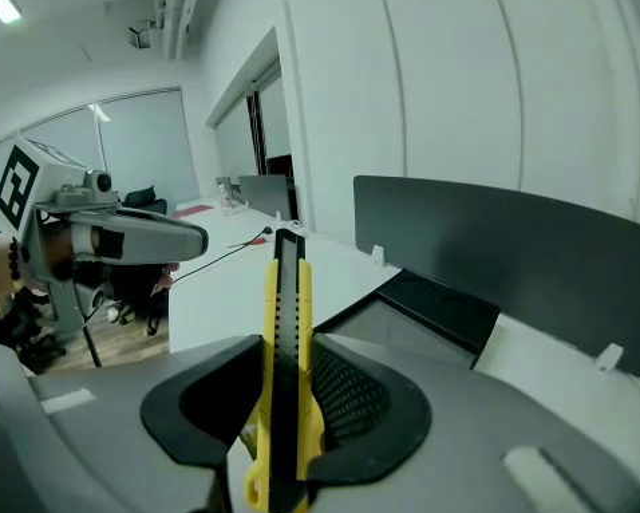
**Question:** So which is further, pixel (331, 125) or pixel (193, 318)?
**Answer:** pixel (331, 125)

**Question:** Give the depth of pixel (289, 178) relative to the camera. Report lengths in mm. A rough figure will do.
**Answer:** 921

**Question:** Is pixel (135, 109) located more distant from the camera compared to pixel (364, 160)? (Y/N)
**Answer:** Y

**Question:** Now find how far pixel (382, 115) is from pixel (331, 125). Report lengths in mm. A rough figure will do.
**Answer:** 226

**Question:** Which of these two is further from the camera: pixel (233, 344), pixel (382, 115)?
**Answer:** pixel (382, 115)

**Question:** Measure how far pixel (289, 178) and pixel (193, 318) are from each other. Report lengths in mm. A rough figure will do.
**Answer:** 745

